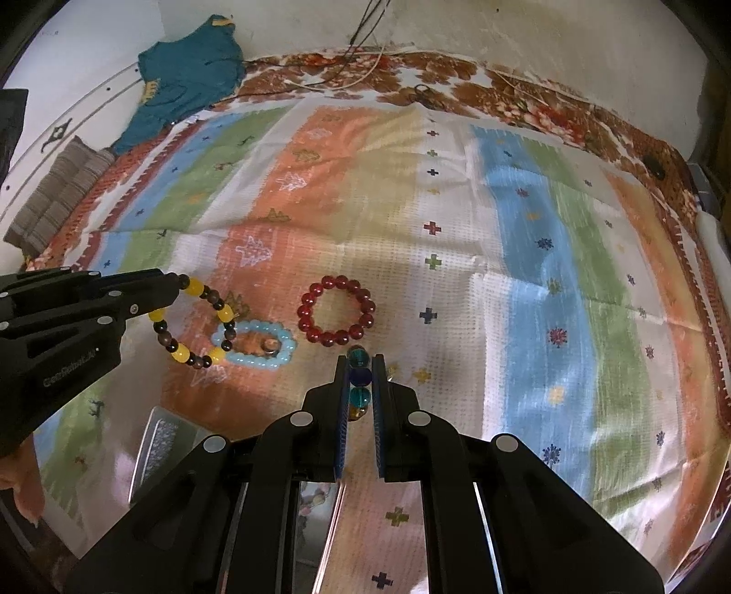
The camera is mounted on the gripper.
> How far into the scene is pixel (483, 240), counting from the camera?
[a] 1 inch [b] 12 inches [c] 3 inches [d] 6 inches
b
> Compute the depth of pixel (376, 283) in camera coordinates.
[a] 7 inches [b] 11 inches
b
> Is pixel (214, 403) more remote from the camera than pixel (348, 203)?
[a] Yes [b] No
b
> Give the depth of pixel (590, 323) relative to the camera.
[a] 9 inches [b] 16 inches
a
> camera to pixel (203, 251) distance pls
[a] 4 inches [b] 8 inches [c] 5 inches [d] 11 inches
d
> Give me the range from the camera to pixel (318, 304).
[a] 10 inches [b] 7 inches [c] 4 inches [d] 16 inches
a
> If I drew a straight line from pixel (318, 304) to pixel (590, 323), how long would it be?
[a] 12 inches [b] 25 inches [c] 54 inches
a
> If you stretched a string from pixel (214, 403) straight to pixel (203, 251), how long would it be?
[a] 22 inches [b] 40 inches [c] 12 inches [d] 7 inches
d
